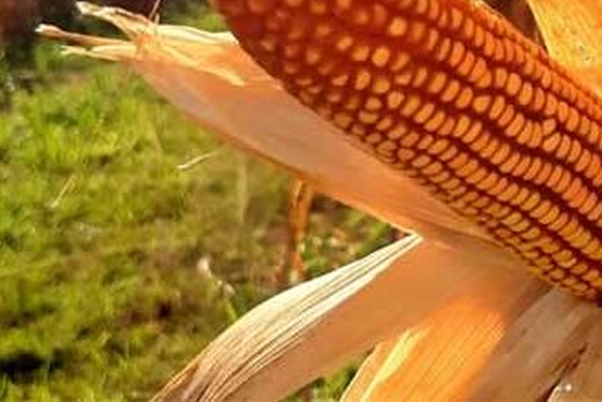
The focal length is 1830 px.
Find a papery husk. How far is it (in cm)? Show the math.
Position in the image: (263, 118)
Opposite edges: (83, 8), (498, 254)
Apparent size = √((498 − 83)² + (254 − 8)²) = 482 px
Actual size ≈ 16.3 cm
Distance from the camera = focal length × actual size / apparent size = 1830 × 16.3 / 482 = 61.9 cm
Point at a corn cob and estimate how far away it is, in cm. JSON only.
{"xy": [445, 92], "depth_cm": 53.7}
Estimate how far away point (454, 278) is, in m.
0.625
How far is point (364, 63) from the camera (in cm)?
51.3
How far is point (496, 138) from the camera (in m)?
0.556
